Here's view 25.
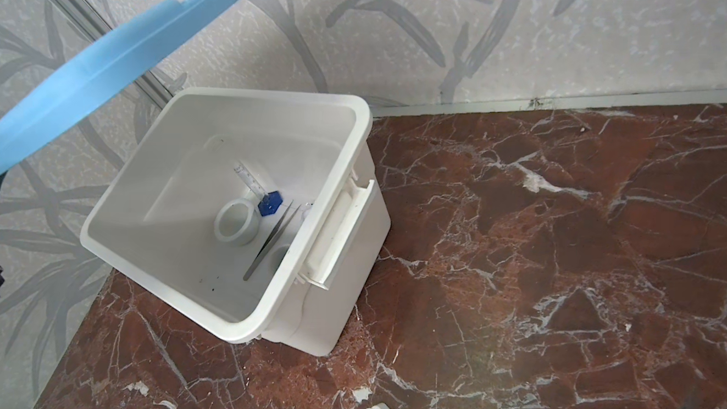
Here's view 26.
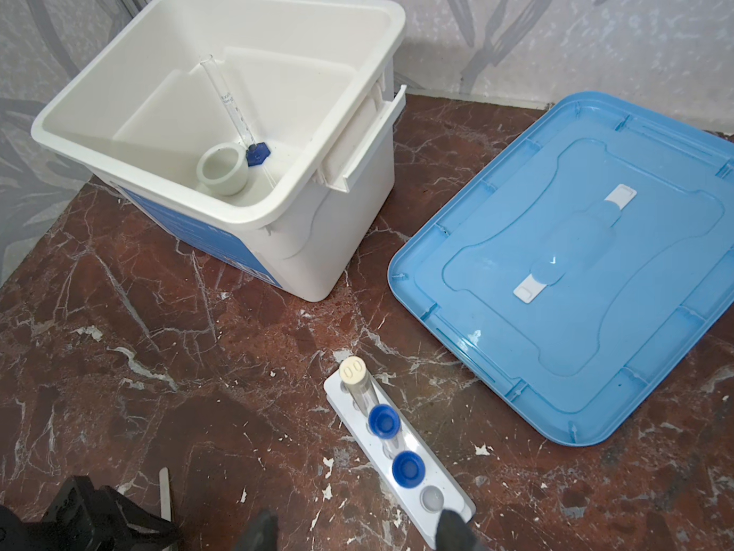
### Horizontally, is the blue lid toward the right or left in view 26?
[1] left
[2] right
2

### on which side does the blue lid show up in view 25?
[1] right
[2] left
2

